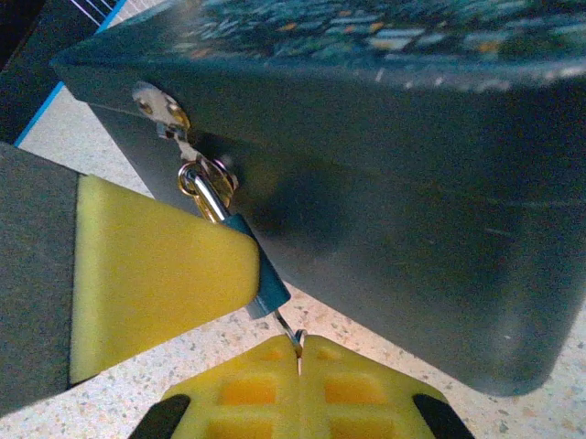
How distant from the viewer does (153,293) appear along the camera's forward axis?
0.212 ft

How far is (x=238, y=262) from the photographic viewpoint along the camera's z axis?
0.264ft

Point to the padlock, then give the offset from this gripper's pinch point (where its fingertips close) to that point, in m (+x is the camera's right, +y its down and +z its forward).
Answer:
[264,274], offset (-0.009, -0.022, -0.005)

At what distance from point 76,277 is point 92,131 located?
0.404m

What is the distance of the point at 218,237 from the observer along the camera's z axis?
7.6cm

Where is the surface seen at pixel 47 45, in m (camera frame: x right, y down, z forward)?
(-0.403, -0.291, 0.579)

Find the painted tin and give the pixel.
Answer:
(412, 183)

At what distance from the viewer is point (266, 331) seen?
16.7 centimetres

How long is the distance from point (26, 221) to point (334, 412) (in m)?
0.058

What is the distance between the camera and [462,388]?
11.8cm

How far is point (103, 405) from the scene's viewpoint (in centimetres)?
20.0

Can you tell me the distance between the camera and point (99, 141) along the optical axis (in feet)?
1.219

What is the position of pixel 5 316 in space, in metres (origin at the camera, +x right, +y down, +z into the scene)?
(-0.043, 0.014, 0.053)

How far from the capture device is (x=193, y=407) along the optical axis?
0.199ft

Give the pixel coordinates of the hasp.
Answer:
[160,106]

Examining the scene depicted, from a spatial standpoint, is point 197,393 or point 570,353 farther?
point 570,353

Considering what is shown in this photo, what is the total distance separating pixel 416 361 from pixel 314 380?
7.5cm

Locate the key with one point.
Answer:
[287,329]

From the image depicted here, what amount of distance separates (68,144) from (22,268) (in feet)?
1.434

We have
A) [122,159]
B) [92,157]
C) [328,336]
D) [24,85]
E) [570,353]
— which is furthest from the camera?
[24,85]

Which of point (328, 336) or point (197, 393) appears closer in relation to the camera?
point (197, 393)
